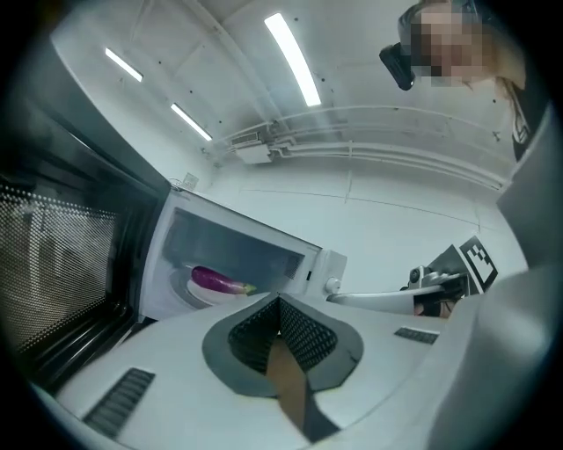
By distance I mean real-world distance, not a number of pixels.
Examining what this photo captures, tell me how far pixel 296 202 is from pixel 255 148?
1.528 meters

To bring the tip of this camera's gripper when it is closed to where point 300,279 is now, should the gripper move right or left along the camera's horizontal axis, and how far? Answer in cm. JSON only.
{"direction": "right", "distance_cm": 3.5}

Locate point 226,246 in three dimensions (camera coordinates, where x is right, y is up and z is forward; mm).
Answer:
(-199, -77, 452)

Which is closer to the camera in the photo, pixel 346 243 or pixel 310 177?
pixel 346 243

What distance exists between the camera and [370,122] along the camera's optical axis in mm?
1630

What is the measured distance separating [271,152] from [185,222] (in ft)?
9.377

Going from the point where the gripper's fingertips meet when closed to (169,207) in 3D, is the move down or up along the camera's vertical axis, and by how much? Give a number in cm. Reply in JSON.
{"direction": "up", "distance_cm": 8.0}

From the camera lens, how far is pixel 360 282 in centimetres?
154.7

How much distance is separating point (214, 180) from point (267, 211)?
9.143ft

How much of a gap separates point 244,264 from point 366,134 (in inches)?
112.55

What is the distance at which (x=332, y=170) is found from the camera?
2.327 m

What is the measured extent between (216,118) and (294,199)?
2.817 meters

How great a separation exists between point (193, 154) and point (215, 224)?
4.505 metres

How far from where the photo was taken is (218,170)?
4.197 m

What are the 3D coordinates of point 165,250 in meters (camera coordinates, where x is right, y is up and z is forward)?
(-0.308, -0.069, 0.283)

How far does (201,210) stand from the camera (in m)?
0.192

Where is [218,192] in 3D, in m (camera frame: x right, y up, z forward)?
(-1.892, 0.966, 3.689)

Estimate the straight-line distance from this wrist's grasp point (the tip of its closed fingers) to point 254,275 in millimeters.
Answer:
353

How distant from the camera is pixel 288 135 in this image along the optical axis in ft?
7.796

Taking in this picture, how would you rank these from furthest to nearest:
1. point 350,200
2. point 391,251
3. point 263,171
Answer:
point 263,171, point 350,200, point 391,251

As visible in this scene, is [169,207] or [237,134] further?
[237,134]

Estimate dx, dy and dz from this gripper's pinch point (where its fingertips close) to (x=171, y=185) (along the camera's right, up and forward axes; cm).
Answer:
(-16.8, 11.0, 4.5)

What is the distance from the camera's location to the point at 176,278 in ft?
0.847

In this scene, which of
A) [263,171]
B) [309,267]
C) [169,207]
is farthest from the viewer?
[263,171]

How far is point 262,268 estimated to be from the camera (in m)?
0.414

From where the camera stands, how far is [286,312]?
0.087 metres

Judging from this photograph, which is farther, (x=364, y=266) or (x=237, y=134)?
(x=237, y=134)
